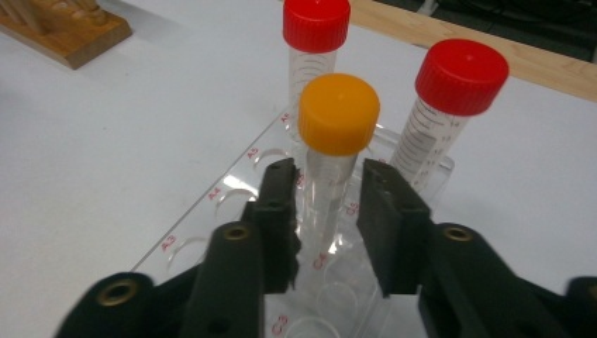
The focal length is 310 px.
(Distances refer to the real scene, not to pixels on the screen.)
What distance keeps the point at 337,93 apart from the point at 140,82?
25.1cm

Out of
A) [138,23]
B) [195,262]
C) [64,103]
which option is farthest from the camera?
[138,23]

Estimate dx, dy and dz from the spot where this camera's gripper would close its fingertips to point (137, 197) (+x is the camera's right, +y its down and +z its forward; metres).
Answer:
(-0.113, 0.010, 0.086)

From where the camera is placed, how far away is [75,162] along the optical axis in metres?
0.213

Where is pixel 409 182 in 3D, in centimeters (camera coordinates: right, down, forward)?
(3.4, 0.4, 9.4)

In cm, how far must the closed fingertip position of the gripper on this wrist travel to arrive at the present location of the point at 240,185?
3.4

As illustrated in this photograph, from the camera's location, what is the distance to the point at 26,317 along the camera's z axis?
158mm

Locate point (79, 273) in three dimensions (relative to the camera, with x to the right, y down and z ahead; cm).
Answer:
(-12.3, 5.9, 17.1)

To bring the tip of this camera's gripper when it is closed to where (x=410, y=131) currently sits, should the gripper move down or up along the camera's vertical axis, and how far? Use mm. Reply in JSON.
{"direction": "up", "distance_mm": 20}

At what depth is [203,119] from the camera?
9.39 inches

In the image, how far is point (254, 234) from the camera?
0.071 meters

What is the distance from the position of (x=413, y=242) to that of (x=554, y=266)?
0.161m

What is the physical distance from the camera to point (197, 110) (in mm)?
243

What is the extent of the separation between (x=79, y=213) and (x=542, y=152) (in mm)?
321

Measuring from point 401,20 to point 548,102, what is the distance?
17.9cm

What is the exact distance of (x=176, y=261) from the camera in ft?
0.302

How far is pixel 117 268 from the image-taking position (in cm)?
17.3

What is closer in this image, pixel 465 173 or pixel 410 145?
pixel 410 145

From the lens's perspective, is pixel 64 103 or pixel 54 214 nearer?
pixel 54 214

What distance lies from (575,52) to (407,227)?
1730mm

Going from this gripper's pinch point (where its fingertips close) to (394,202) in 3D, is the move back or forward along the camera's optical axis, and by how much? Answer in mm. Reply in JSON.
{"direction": "back", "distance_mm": 34}

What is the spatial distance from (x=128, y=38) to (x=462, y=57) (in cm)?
31.7

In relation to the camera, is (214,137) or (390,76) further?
(390,76)

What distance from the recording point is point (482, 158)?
219mm

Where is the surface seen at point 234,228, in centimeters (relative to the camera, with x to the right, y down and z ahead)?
(-1.5, 1.4, 7.3)

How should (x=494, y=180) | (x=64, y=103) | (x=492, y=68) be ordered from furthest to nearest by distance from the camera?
(x=64, y=103), (x=494, y=180), (x=492, y=68)

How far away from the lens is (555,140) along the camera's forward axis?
229mm
